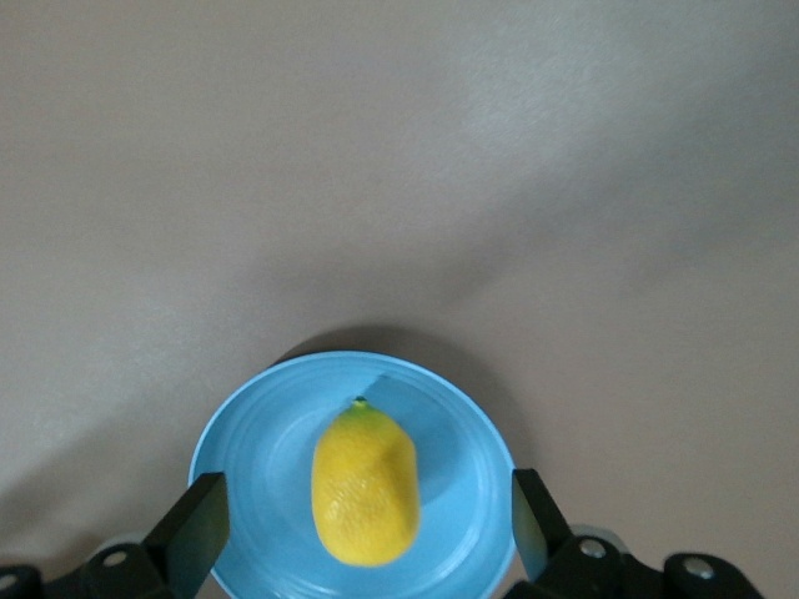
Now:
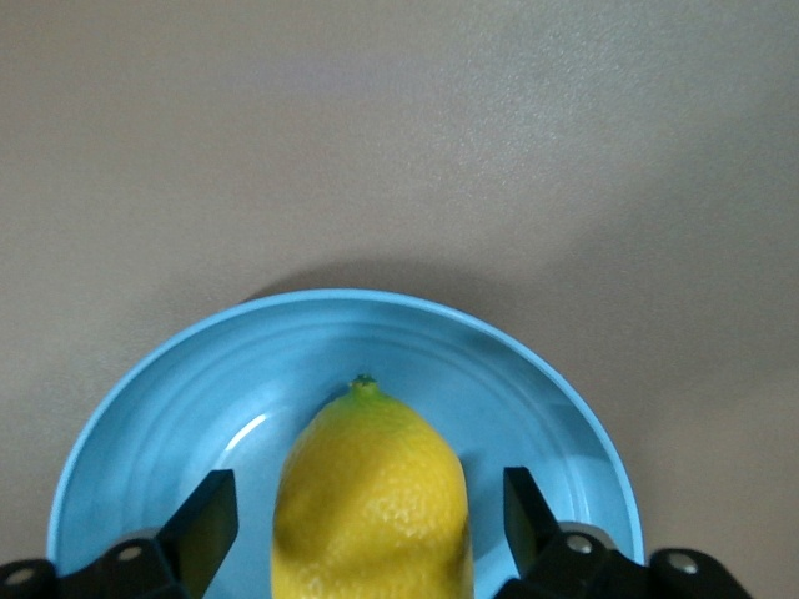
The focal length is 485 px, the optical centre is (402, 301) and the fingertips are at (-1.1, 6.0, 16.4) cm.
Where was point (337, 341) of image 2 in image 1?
[346, 374]
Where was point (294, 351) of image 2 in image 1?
[320, 379]
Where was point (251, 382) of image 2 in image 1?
[296, 395]
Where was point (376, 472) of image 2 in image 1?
[364, 451]
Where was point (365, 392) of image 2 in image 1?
[360, 407]
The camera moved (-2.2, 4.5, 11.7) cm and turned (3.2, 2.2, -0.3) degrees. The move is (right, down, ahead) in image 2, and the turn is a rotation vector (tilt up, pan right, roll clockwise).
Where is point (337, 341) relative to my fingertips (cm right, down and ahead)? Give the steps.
Match in image 1: (346, 374)
Lens distortion: small
With the camera's turn undone = (346, 374) rotated by (-3.2, -2.2, 0.3) degrees = (326, 402)
Disparity in y = 402 - 341 = 61 px
Pixels from centre = 402 - 301 = 101 px
Depth = (focal length · move down - pixels from centre · move ahead) / disparity = (485 · 4.5 - 101 · 11.7) / 61 = (2182.5 - 1181.7) / 61 = 1000.8 / 61 = 16.4 cm
Right of the camera = (x - centre x) · depth / focal length = (337 - 402) · 16.4 / 485 = -2.2 cm
Down from the camera = (y - centre y) · depth / focal length = (341 - 301) · 16.4 / 485 = 1.4 cm
From the fingertips = (right, down, depth) - fingertips = (-2.2, 1.4, 16.4) - (-1.1, 6.0, 16.4) = (-1.1, -4.6, 0.0) cm
If I closed now, would that point be between the fingertips? no
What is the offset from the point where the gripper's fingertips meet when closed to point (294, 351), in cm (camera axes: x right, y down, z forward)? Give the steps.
Match in image 1: (320, 379)
Lens distortion: small
With the camera's turn undone = (320, 379) rotated by (-3.2, -2.2, 0.3) degrees = (299, 407)
Disparity in y = 407 - 351 = 56 px
Pixels from centre = 407 - 301 = 106 px
Depth = (focal length · move down - pixels from centre · move ahead) / disparity = (485 · 4.5 - 106 · 11.7) / 56 = (2182.5 - 1240.2) / 56 = 942.3 / 56 = 16.8 cm
Right of the camera = (x - centre x) · depth / focal length = (294 - 402) · 16.8 / 485 = -3.7 cm
Down from the camera = (y - centre y) · depth / focal length = (351 - 301) · 16.8 / 485 = 1.7 cm
From the fingertips = (right, down, depth) - fingertips = (-3.7, 1.7, 16.8) - (-1.1, 6.0, 16.4) = (-2.6, -4.3, 0.4) cm
If I closed now, would that point be between the fingertips? no
